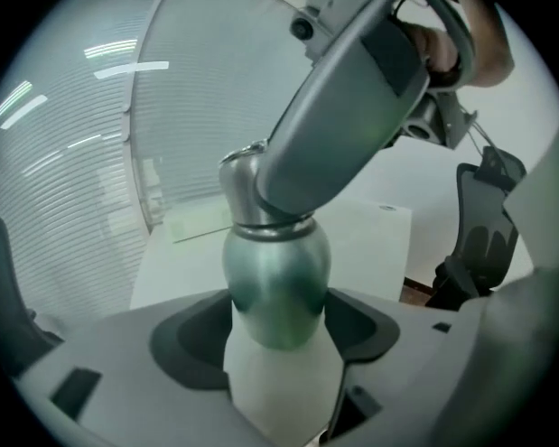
### What depth would a depth sensor at the camera report for the metallic green travel cup at x=278, y=284, in centimetres?
5.6

### Depth reading at the surface at x=298, y=302, in centimetres?
6.1

### If I'm looking through this camera, how far away is the surface at x=228, y=134, in centimetres?
49.8

### Which is at less depth: the surface at x=330, y=316 or the surface at x=178, y=200?
surface at x=330, y=316

### how about the surface at x=390, y=286, is it farther than 31 cm from the camera
no

### From the camera, how far is the surface at x=188, y=330, in centimetres?
4.0

